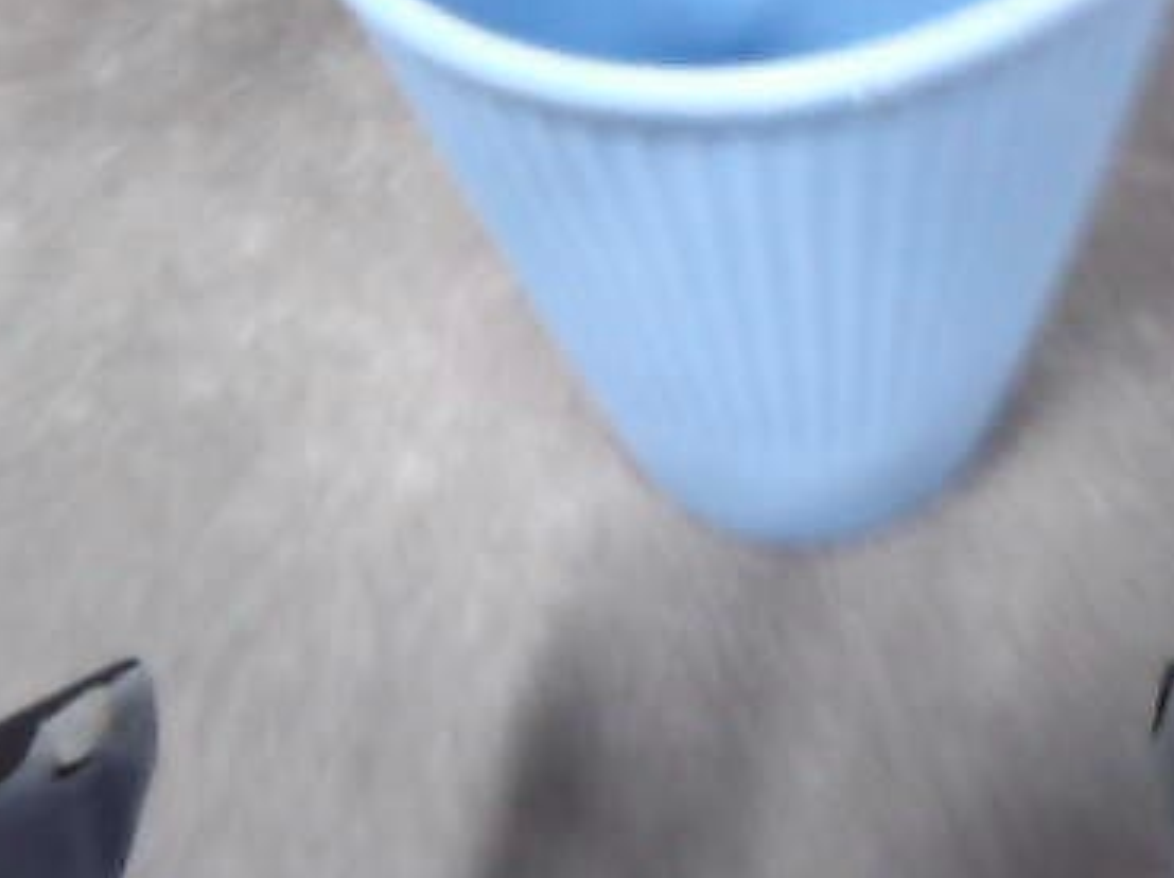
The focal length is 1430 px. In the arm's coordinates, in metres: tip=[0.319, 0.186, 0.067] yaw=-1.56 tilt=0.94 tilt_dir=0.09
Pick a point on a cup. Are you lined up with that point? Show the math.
Cup: at (781, 81)
Spot straight below the gripper: (700, 849)
Error right in the image: about 0.013 m
Error up in the image: about 0.023 m
Image right, in the arm's axes = (cos(yaw), sin(yaw)) = (cos(-1.56), sin(-1.56)) = (0.011, -1.000)
Image up, in the arm's axes = (-sin(yaw), cos(yaw)) = (1.000, 0.011)
Move = error right * image right + error up * image up = 0.013 * (0.011, -1.000) + 0.023 * (1.000, 0.011) = (0.023, -0.013) m
New position = tip + move = (0.319, 0.186) + (0.023, -0.013) = (0.342, 0.173) m
Distance to move = sqrt(0.023^2 + (-0.013)^2) = 0.026 m
Lined up (within 0.02 m)? 0.026 >= 0.02, so no
